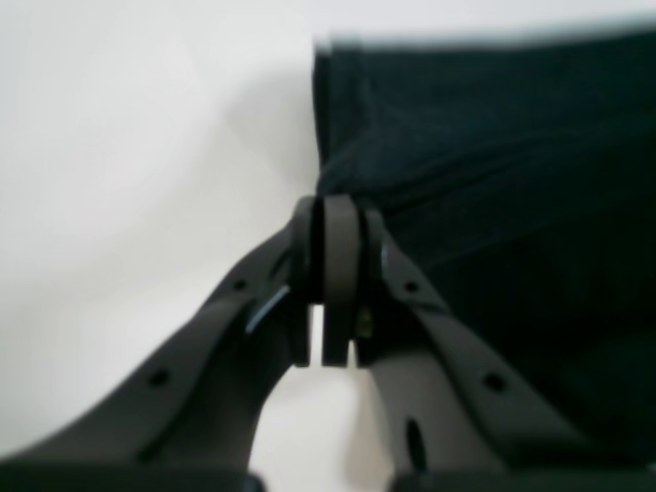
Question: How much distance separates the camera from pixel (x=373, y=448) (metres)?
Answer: Depth: 0.212 m.

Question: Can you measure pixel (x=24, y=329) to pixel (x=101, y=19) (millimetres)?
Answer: That's roughly 192 mm.

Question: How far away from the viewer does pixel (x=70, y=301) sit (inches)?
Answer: 9.1 in or so.

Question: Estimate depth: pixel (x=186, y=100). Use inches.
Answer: It's about 9.1 in away.

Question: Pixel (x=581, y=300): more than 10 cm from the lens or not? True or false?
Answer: true

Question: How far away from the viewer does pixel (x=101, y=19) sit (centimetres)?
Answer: 23.8 cm or so.

